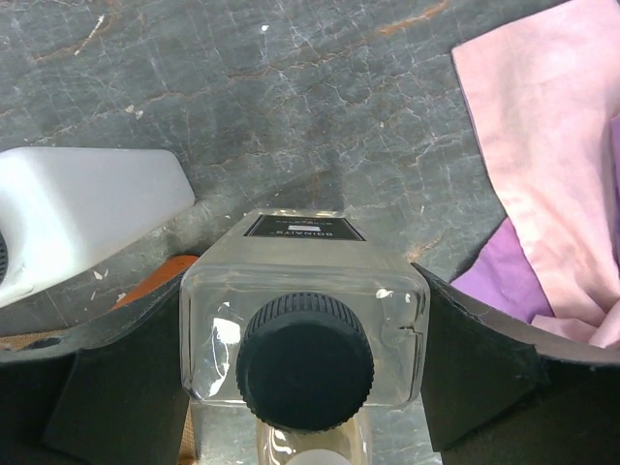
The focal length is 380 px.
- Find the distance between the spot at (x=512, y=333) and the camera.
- roughly 81 millimetres
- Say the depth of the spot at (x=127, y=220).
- roughly 158 millimetres
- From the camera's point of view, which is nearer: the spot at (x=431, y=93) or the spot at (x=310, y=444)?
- the spot at (x=310, y=444)
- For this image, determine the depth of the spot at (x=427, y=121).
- roughly 281 millimetres
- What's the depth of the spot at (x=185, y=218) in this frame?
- roughly 286 millimetres
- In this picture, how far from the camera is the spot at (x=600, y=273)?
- roughly 295 millimetres
